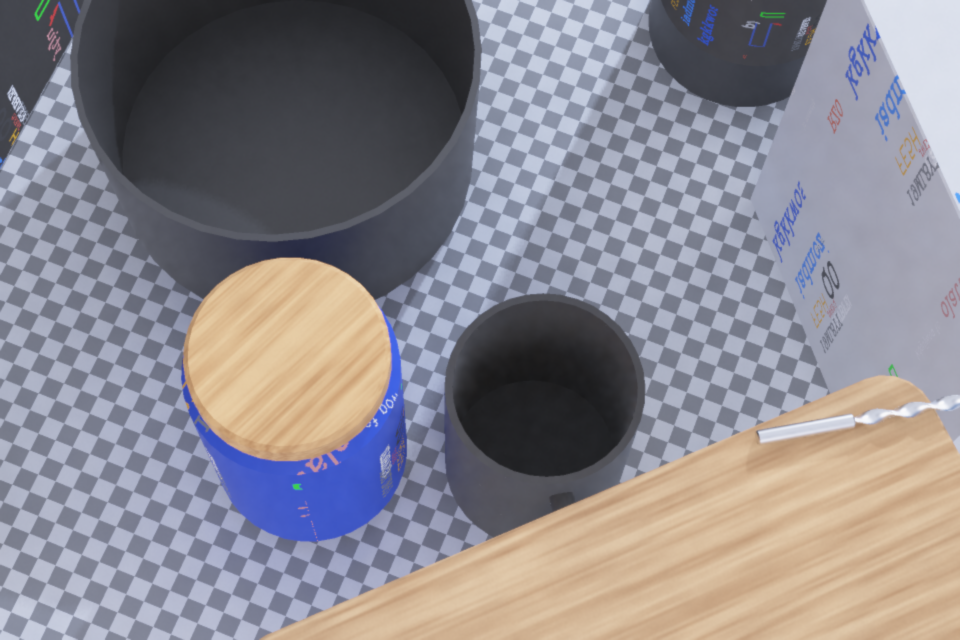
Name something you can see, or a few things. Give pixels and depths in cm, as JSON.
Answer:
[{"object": "jar", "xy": [297, 397], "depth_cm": 63.3}]

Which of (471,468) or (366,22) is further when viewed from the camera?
(366,22)

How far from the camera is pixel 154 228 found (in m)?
0.725

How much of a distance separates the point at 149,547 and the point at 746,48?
33.9cm

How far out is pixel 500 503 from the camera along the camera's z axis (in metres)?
0.694

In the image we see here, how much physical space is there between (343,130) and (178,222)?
0.138m

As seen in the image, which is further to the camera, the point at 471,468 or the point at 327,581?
the point at 327,581

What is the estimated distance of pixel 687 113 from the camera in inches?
32.39

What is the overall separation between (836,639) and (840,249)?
0.252 metres

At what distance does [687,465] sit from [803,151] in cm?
24.8

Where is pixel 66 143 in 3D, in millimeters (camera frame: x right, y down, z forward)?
(-192, -82, 812)

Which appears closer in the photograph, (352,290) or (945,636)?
(945,636)

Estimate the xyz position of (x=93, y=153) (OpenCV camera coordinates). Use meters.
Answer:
(-0.179, -0.077, 0.810)

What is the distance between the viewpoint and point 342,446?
25.34 inches

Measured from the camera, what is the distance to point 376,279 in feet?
2.507

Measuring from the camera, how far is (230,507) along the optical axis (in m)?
0.752

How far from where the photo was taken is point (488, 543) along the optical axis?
1.631ft

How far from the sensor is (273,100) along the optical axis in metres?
0.817
